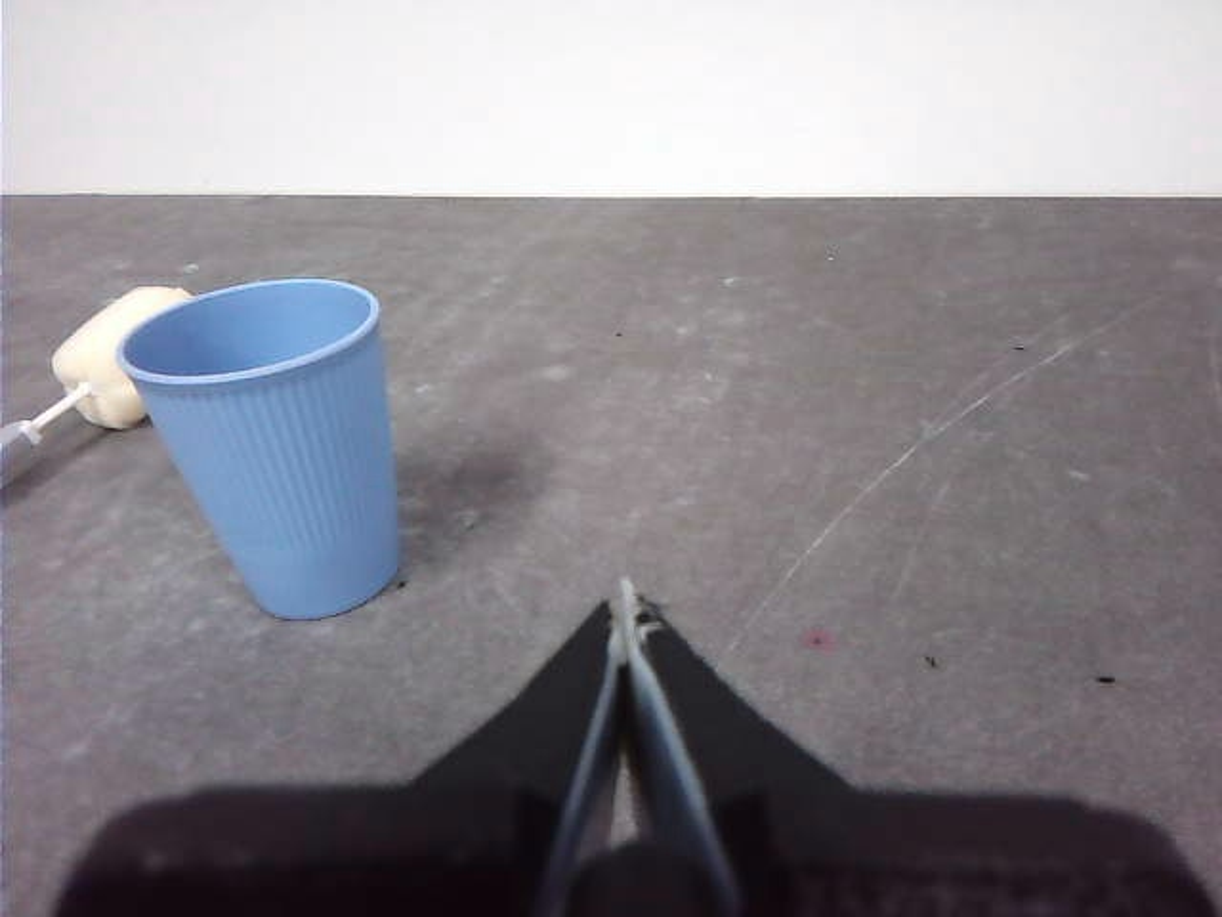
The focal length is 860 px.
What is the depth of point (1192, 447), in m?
0.375
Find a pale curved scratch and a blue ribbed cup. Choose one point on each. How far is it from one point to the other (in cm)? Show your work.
Pale curved scratch: at (930, 434), depth ≈ 39.8 cm
Blue ribbed cup: at (260, 377), depth ≈ 25.4 cm
Offset across the image ≈ 24.8 cm
Depth offset = 39.8 − 25.4 = 14.4 cm
Total distance = √(offset across the image² + depth offset²) = √(24.8² + 14.4²) = 28.7 cm
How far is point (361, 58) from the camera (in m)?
0.718
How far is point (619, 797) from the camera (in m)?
0.246
